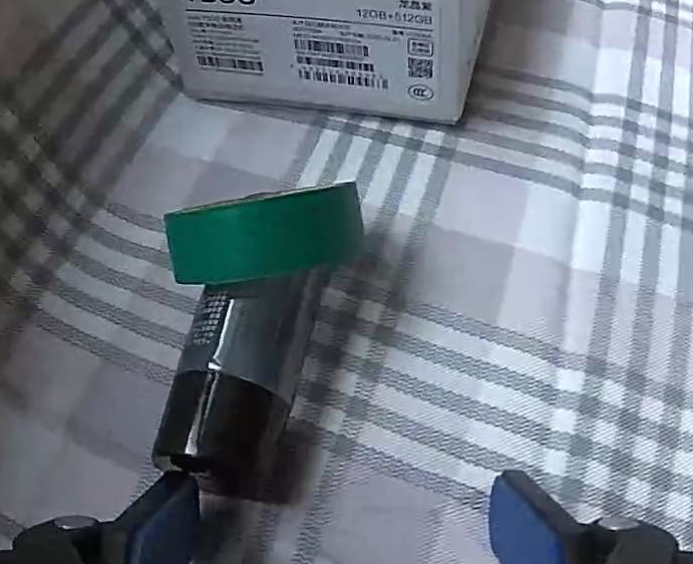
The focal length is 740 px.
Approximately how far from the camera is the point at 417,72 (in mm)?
213

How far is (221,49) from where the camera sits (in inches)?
8.90

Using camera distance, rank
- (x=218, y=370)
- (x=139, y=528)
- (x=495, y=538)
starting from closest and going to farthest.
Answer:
1. (x=139, y=528)
2. (x=495, y=538)
3. (x=218, y=370)

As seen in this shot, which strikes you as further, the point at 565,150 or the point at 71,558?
the point at 565,150

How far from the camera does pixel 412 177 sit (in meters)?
0.219

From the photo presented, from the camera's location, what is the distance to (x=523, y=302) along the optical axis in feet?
0.625

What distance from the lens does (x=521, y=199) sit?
0.210 meters

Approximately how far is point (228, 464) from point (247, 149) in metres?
0.111

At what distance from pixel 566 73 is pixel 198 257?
0.475ft

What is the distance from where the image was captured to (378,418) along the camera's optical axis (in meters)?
0.177

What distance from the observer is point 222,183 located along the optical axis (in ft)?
0.736

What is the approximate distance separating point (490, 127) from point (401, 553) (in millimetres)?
132

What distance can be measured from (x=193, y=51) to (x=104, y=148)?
0.041 metres

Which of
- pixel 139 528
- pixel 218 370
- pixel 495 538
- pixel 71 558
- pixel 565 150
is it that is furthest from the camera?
pixel 565 150

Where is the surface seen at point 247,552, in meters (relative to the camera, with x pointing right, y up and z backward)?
(-0.022, -0.061, -0.161)

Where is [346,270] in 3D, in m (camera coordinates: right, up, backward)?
(0.000, 0.003, -0.202)

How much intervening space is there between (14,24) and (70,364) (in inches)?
4.07

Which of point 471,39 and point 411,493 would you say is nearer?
point 411,493

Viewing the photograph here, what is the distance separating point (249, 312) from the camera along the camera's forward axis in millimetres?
166

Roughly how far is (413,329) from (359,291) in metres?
0.018

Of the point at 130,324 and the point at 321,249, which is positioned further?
the point at 130,324

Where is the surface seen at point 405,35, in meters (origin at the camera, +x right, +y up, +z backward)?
(0.017, 0.069, -0.203)

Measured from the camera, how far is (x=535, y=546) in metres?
0.107
